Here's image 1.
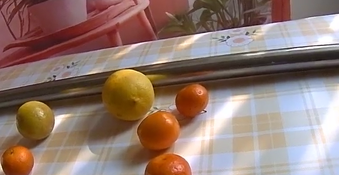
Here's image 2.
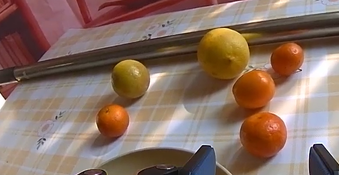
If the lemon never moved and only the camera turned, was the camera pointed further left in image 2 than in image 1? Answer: Yes
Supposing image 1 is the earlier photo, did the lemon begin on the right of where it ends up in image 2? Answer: No
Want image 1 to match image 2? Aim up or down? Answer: Down
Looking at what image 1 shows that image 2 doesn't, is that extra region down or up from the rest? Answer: Up
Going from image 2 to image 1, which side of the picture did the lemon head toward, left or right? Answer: Left
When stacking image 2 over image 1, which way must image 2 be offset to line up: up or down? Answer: Down
